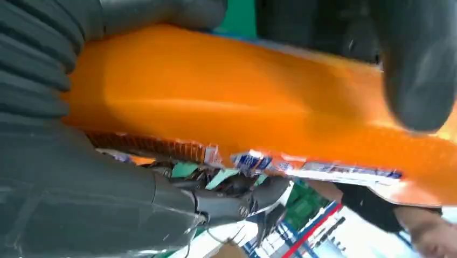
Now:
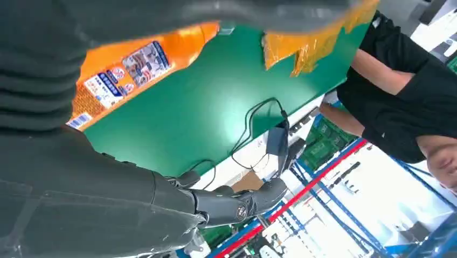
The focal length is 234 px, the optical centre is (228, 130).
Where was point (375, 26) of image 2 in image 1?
hidden
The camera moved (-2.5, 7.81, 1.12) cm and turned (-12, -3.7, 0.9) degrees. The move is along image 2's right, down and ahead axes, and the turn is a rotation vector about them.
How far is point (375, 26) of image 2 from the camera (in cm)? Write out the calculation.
Same point in image 1: hidden, so can't triangulate
Depth by eye: about 96.2 cm
